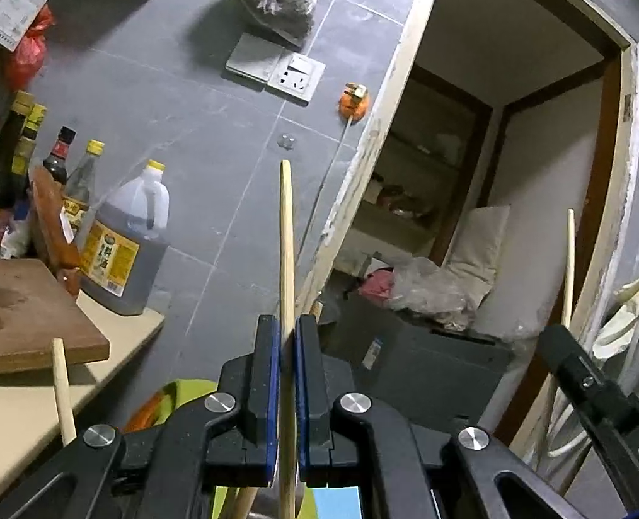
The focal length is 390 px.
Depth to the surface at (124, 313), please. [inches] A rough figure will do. About 22 inches
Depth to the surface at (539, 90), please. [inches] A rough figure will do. About 61 inches
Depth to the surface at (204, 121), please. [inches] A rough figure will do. About 25 inches
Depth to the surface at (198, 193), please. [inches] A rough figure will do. About 26 inches
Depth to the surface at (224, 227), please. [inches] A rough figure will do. About 26 inches
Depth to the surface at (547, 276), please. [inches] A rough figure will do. About 47 inches
